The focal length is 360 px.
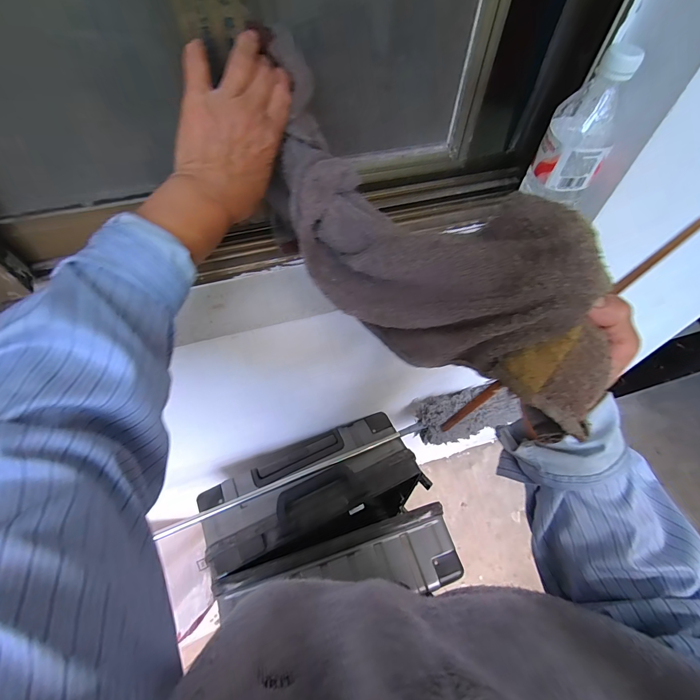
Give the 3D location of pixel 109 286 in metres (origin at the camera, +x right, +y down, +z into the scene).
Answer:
(-0.155, -0.041, 0.230)

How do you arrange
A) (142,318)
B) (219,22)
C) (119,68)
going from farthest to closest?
(119,68) > (219,22) > (142,318)

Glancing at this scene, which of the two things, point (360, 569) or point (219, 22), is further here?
point (360, 569)

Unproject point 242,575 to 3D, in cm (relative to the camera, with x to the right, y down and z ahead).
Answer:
(-17.8, 37.2, 59.2)

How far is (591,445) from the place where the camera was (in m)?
0.264

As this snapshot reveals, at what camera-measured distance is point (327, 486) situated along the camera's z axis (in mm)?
664

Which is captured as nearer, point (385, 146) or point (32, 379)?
point (32, 379)

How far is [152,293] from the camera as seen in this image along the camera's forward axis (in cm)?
24.8

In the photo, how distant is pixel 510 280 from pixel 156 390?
23.3 centimetres

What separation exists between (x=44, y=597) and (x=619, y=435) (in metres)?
0.350

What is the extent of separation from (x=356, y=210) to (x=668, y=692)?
1.168 feet

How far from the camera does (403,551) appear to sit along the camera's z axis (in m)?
0.628

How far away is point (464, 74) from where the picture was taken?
0.415 m

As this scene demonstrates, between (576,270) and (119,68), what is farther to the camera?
(119,68)

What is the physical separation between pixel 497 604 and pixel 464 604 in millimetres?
25

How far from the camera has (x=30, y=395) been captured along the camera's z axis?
184 mm

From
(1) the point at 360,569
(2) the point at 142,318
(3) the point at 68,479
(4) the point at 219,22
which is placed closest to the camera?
(3) the point at 68,479

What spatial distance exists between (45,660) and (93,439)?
9.9 centimetres

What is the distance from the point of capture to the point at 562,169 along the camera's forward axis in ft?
1.286

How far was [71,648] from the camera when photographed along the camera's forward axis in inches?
5.35

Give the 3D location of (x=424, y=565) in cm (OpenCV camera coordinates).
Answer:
(12.8, 37.2, 61.6)

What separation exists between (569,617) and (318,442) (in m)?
0.517

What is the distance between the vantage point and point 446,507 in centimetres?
126.1
